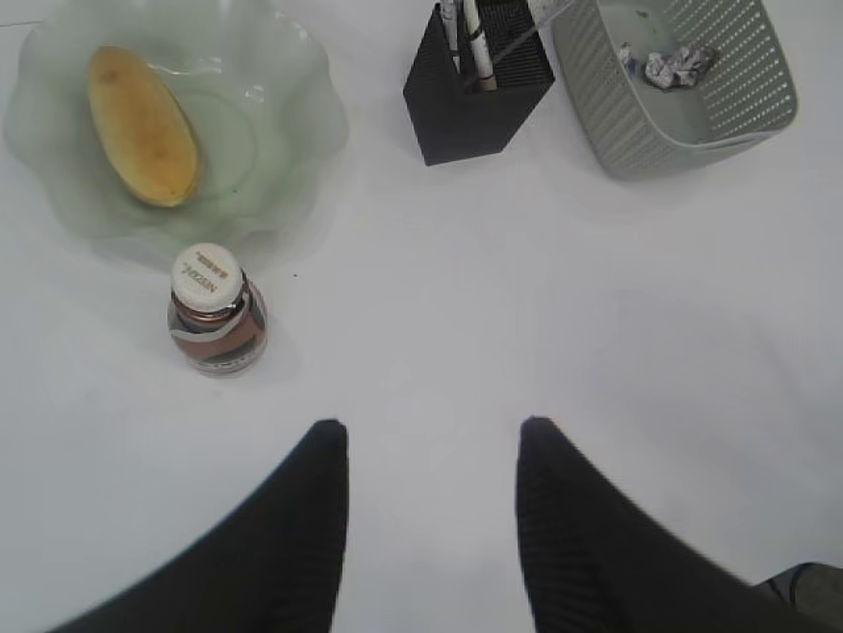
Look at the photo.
- Is the bread too wide for gripper fingers that max out at 41 millimetres?
= yes
- Which horizontal direction does the bread take toward the pen holder at column 461, row 121 in this image, right or left?
= right
- In the picture, is the pen holder at column 461, row 121 further left or further right than the plate at column 246, row 75?
= right
